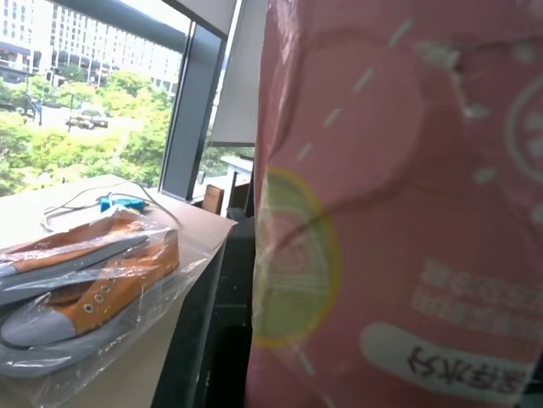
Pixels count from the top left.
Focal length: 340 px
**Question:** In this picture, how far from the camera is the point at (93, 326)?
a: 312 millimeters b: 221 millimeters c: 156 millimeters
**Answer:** a

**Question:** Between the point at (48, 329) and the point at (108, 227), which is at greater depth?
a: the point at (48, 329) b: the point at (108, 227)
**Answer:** b

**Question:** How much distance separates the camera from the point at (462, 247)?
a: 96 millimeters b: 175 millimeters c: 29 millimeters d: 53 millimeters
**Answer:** d

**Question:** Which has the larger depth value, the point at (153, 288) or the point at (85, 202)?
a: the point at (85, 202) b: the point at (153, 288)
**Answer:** a

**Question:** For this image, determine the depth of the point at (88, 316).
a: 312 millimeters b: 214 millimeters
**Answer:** a

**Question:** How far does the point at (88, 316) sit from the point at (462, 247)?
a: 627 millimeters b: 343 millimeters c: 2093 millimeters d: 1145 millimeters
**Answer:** b

